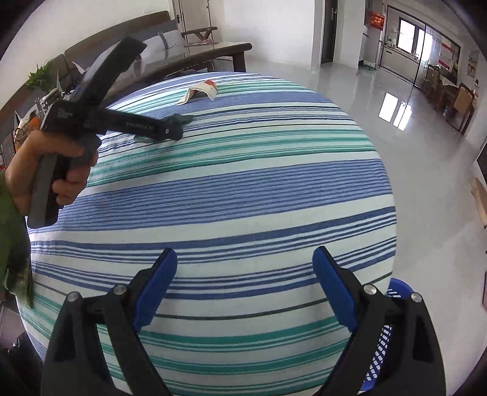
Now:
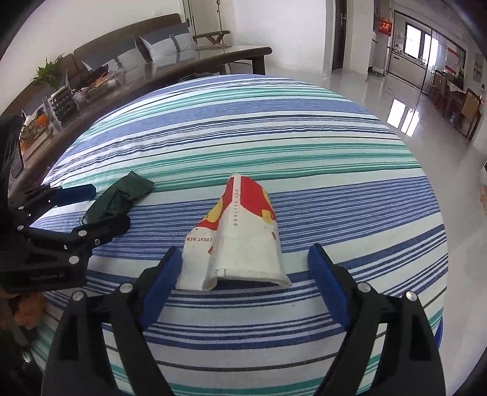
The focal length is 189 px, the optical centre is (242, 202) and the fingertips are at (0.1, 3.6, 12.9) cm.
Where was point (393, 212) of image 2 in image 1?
[323, 191]
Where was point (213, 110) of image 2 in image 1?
[180, 108]
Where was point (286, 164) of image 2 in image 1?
[230, 151]
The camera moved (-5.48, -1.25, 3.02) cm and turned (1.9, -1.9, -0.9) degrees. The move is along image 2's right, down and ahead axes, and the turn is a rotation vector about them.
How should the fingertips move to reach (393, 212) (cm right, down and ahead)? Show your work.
In image 1: (323, 191)
Lens distortion: too large to triangulate
Depth by eye ≈ 12.8 cm
Right of the camera ≈ 13.5 cm
Down from the camera ≈ 0.9 cm
Offset = (right, down, depth) − fingertips = (13.5, 0.9, 12.8) − (0.1, 3.6, 12.9) = (13.4, -2.7, -0.1) cm
Between the fingers? no
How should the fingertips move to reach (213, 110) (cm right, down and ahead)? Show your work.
In image 1: (180, 108)
Lens distortion: too large to triangulate
Depth by eye ≈ 25.7 cm
Right of the camera ≈ -4.4 cm
Down from the camera ≈ -13.8 cm
Offset = (right, down, depth) − fingertips = (-4.4, -13.8, 25.7) − (0.1, 3.6, 12.9) = (-4.5, -17.4, 12.8) cm
Between the fingers? no
